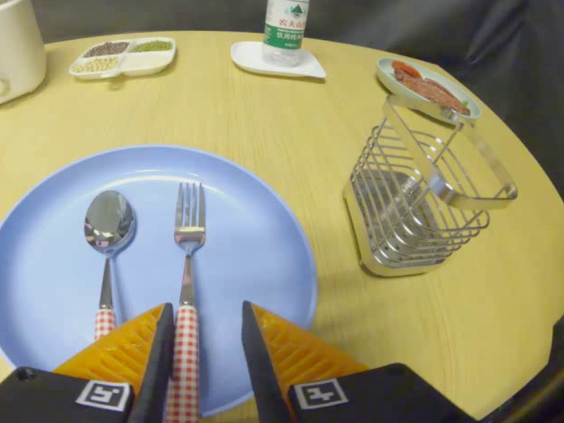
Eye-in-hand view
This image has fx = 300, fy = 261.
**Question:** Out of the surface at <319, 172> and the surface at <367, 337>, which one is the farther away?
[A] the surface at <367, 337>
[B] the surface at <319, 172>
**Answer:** B

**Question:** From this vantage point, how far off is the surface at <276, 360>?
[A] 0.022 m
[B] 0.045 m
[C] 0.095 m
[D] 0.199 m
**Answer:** C

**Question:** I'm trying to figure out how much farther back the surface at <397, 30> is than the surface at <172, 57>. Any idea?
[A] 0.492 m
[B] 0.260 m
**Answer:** B

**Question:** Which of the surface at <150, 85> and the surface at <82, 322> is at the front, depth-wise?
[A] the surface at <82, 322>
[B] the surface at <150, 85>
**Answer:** A

